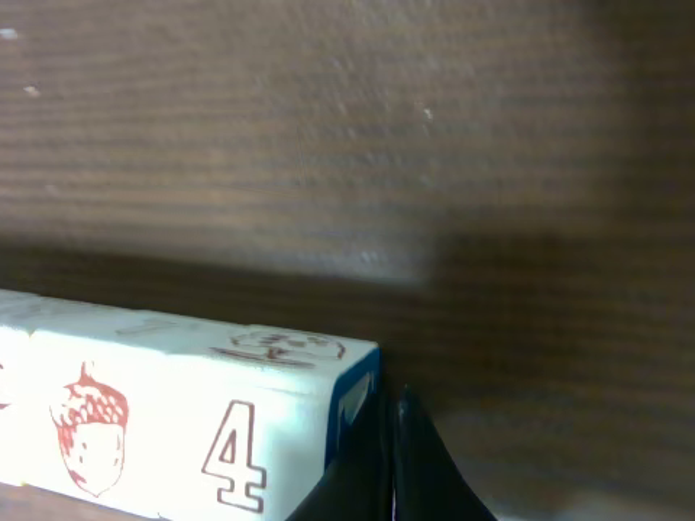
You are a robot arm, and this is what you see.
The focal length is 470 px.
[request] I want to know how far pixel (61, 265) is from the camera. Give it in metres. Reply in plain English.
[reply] Pixel (61, 265) is at a depth of 0.13 metres.
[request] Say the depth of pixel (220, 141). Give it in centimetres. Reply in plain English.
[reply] The z-distance from the camera to pixel (220, 141) is 11 centimetres.
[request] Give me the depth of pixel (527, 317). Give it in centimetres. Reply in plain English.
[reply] Looking through the camera, pixel (527, 317) is about 9 centimetres away.
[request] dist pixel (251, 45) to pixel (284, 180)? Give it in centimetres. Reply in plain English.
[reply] Straight-line distance, pixel (251, 45) to pixel (284, 180): 3 centimetres.
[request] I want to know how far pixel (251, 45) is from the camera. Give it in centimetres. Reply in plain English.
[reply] The camera is separated from pixel (251, 45) by 11 centimetres.
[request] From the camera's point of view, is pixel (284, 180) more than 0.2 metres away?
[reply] no
